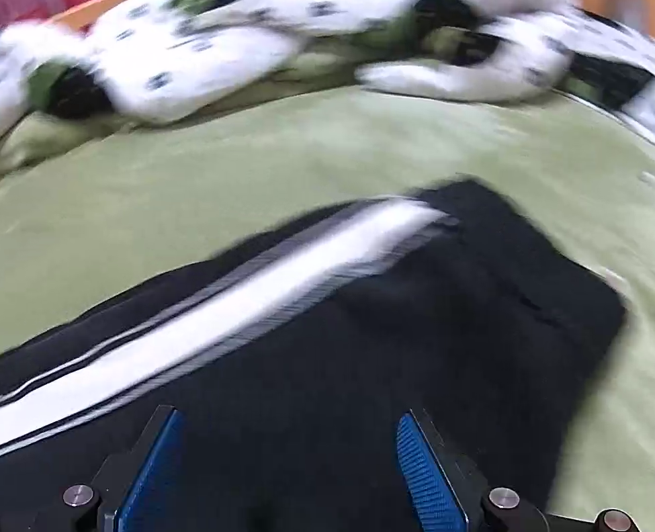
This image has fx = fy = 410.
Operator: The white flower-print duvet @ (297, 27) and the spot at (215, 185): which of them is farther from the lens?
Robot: The white flower-print duvet @ (297, 27)
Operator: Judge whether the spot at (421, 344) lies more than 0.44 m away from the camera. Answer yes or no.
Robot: No
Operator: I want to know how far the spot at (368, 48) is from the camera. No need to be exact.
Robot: ~0.57 m
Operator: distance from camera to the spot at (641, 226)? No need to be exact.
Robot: ~0.28 m
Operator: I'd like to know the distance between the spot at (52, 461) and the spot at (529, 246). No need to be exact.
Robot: ~0.28 m
